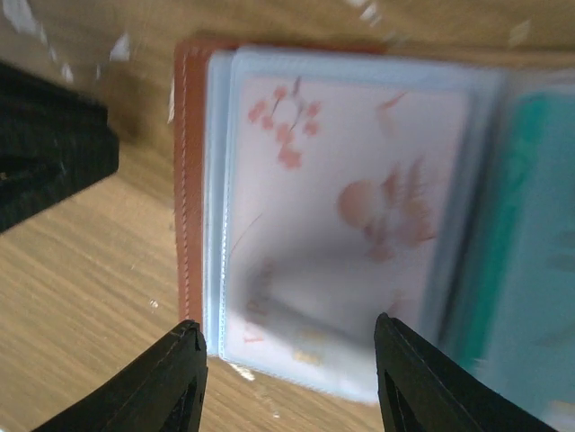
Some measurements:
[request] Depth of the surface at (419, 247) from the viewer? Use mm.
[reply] 87 millimeters
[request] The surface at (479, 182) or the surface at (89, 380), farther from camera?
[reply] the surface at (89, 380)
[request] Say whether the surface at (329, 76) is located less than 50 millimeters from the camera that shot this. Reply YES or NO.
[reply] NO
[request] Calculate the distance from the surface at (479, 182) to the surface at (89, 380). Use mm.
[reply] 177 millimeters
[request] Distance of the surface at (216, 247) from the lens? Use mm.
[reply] 110 millimeters
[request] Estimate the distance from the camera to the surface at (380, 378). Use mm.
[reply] 90 millimeters
